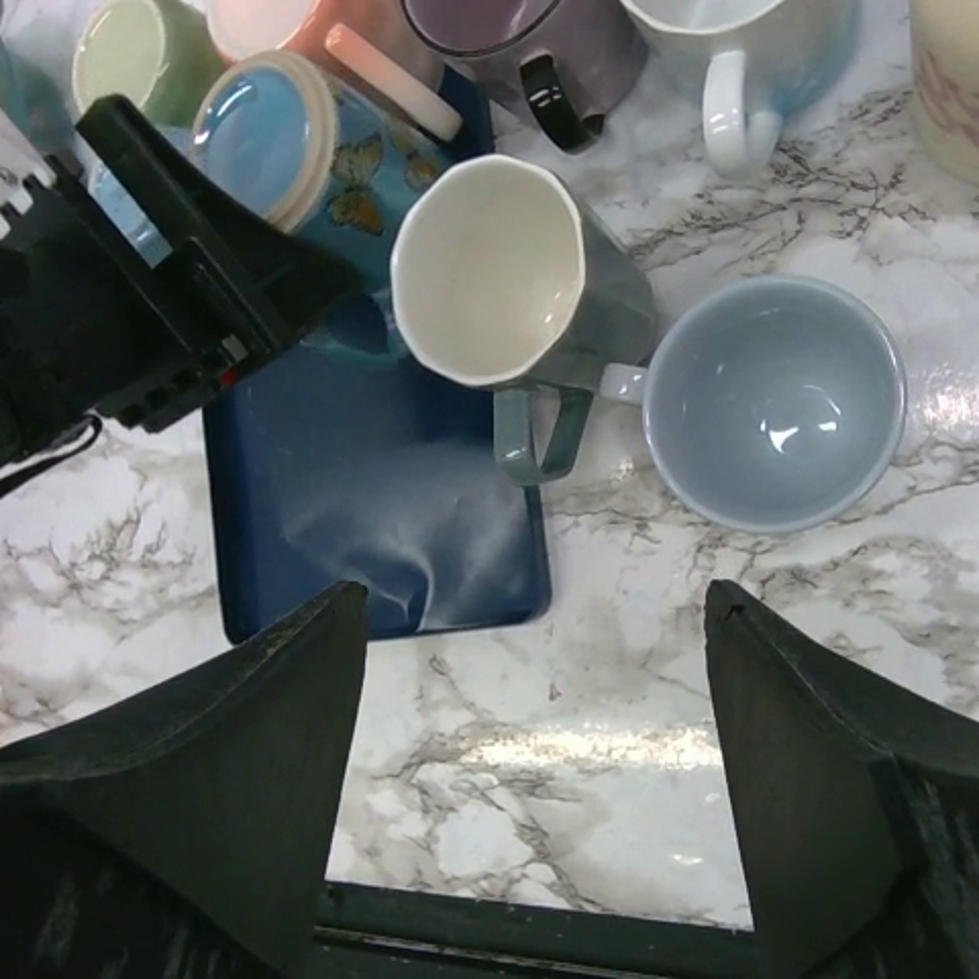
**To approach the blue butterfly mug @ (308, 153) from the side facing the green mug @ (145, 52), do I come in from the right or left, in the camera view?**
Left.

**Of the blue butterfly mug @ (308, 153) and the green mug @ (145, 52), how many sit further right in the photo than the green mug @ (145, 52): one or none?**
One.

